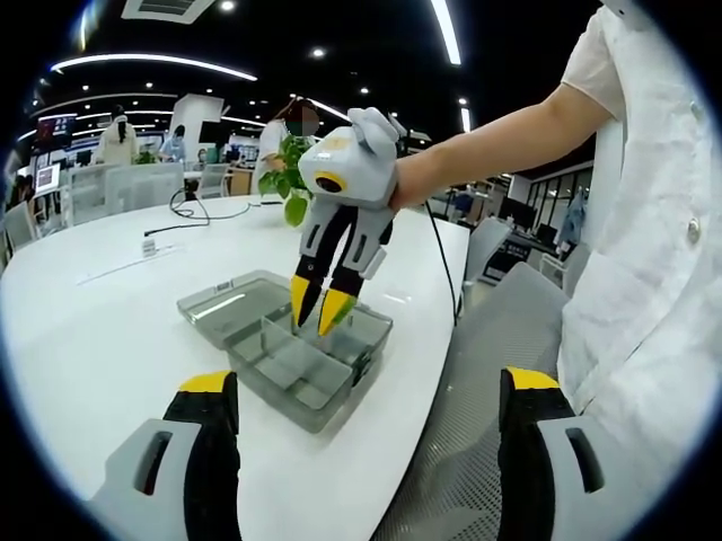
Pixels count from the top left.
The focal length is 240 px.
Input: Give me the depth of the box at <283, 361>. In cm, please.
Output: It's roughly 23.9 cm from the lens.
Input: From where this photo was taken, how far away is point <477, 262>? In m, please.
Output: I'd say 1.126 m.
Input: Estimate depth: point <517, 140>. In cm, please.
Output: Roughly 20.3 cm.
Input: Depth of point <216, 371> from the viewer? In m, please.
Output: I'd say 0.200 m.
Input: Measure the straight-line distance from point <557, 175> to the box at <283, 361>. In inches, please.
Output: Around 253.7 in.
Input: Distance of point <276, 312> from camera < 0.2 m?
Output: nope
